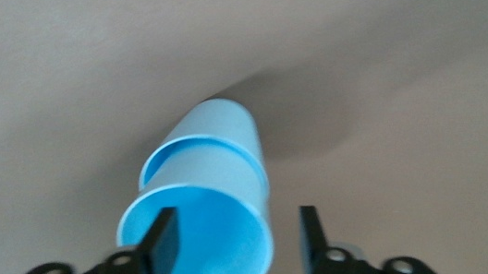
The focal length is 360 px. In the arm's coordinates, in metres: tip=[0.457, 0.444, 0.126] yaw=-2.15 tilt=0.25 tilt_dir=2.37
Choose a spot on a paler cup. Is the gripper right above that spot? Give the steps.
Paler cup: pixel (223, 119)
Where the gripper would land: (252, 131)
Gap right in the image ≈ -0.017 m
Gap up in the image ≈ 0.017 m
Image right, in the arm's axes = (cos(yaw), sin(yaw)) = (cos(-2.15), sin(-2.15)) = (-0.547, -0.837)
Image up, in the arm's axes = (-sin(yaw), cos(yaw)) = (0.837, -0.547)
Move = gap right · image right + gap up · image up = -0.017 · (-0.547, -0.837) + 0.017 · (0.837, -0.547) = (0.024, 0.005) m
New position = tip + move = (0.457, 0.444) + (0.024, 0.005) = (0.481, 0.449) m
Length of the move = √(0.024² + 0.005²) = 0.025 m
Lined up (within 0.02 m)? 0.025 ≥ 0.02, so no
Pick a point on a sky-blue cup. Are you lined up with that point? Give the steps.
Sky-blue cup: pixel (214, 260)
Where the gripper would land: (252, 131)
Gap right in the image ≈ -0.014 m
Gap up in the image ≈ -0.030 m
Image right, in the arm's axes = (cos(yaw), sin(yaw)) = (cos(-2.15), sin(-2.15)) = (-0.547, -0.837)
Image up, in the arm's axes = (-sin(yaw), cos(yaw)) = (0.837, -0.547)
Move = gap right · image right + gap up · image up = -0.014 · (-0.547, -0.837) + (-0.030) · (0.837, -0.547) = (-0.017, 0.028) m
New position = tip + move = (0.457, 0.444) + (-0.017, 0.028) = (0.440, 0.472) m
Length of the move = √((-0.017)² + 0.028²) = 0.033 m
Lined up (within 0.02 m)? 0.033 ≥ 0.02, so no
